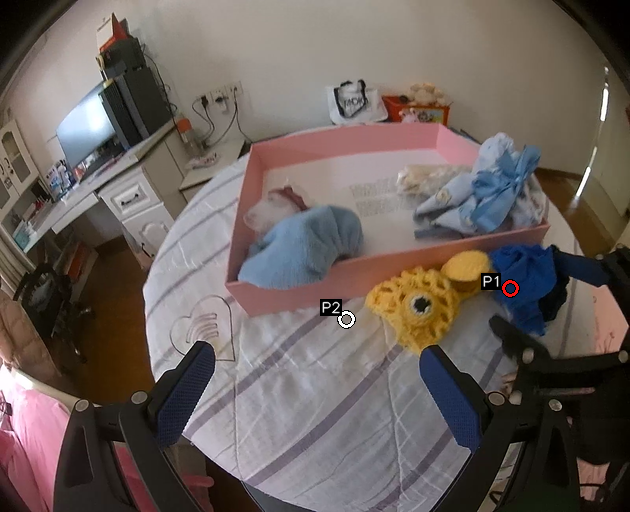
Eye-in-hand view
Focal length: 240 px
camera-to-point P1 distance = 15.9 centimetres
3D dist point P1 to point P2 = 14.5 centimetres
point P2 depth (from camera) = 20.5 centimetres
